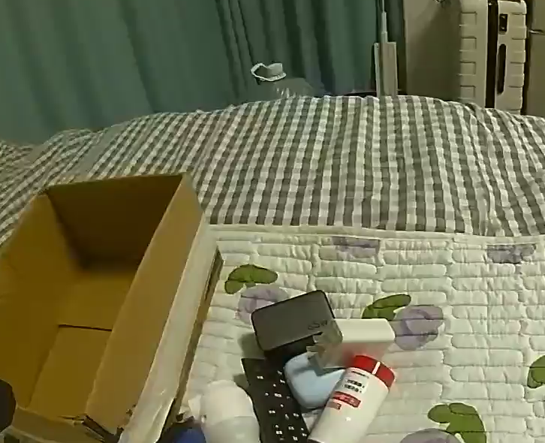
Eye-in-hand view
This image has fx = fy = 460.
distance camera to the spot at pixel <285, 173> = 52.6 cm.
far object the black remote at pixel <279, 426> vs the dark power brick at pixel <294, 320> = The dark power brick.
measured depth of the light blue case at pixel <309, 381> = 34.3 cm.
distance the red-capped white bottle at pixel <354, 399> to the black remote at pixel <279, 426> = 6.0 cm.
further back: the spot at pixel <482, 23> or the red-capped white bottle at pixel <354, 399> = The spot at pixel <482, 23>.
